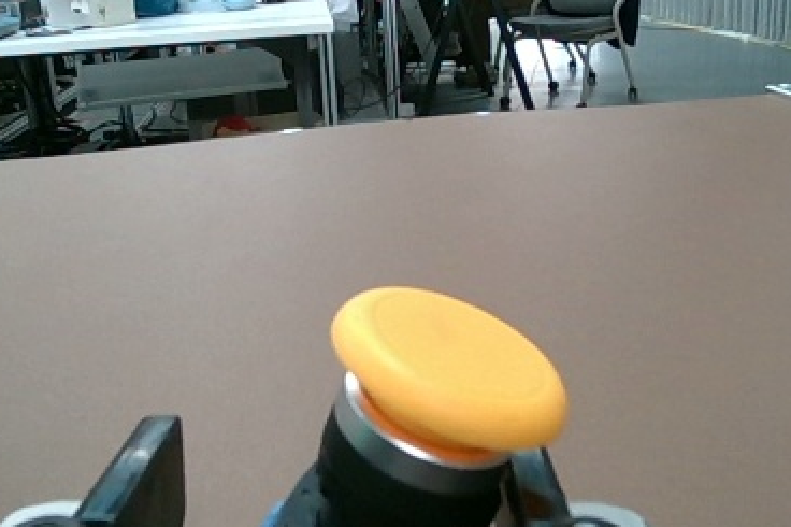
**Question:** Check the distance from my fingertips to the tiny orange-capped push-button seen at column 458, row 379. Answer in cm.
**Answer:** 5.5 centimeters

